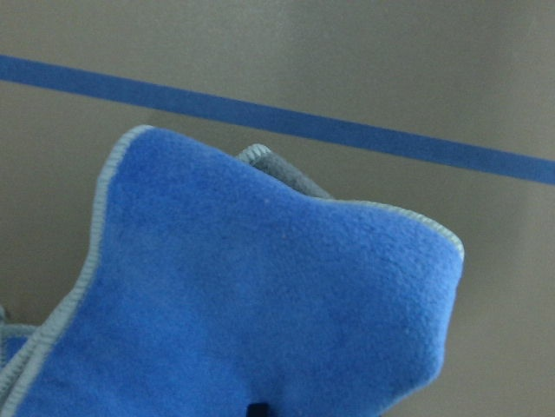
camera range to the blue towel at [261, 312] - 15 cm
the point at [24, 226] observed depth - 18 cm
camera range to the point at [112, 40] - 17 cm
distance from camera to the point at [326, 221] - 14 cm
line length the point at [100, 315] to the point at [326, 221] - 10 cm
